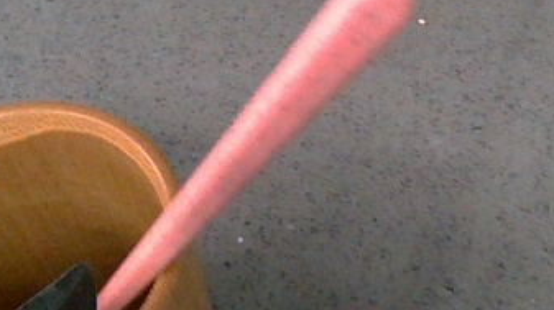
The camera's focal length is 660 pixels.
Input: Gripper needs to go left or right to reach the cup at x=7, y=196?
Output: Left.
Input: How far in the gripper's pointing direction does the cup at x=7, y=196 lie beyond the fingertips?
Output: Roughly 6.4 centimetres.
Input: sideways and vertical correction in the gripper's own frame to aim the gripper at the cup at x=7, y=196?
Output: Left by 8.5 centimetres; down by 3.0 centimetres.
